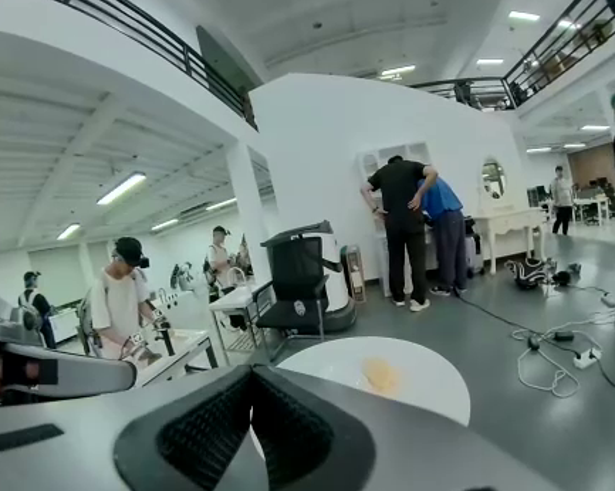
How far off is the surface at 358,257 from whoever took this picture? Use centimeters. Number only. 264.9
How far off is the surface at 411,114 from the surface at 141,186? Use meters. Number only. 4.587
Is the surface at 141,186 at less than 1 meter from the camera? no
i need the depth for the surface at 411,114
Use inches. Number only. 111.3
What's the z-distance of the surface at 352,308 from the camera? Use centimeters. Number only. 211.0
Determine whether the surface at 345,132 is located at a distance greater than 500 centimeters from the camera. no
